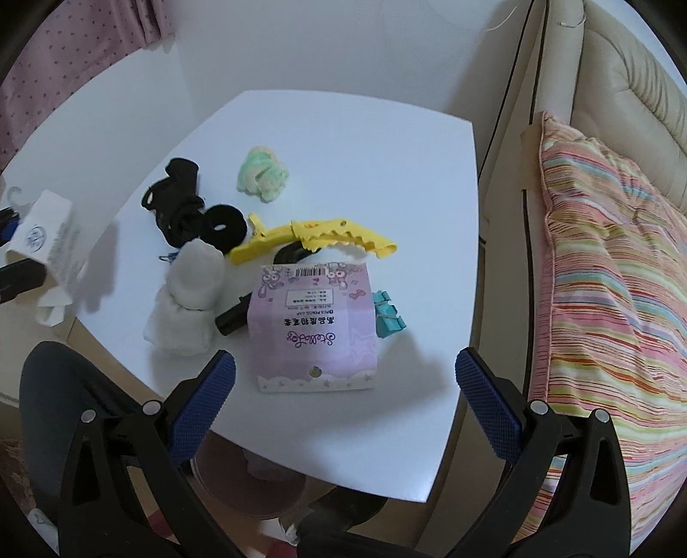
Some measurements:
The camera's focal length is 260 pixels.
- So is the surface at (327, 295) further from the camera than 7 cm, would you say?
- yes
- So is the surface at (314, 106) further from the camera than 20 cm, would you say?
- yes
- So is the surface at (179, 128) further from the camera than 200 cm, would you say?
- no
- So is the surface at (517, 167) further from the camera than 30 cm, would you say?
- yes
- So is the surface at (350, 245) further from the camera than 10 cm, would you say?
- yes
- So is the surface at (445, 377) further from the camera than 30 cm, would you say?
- no
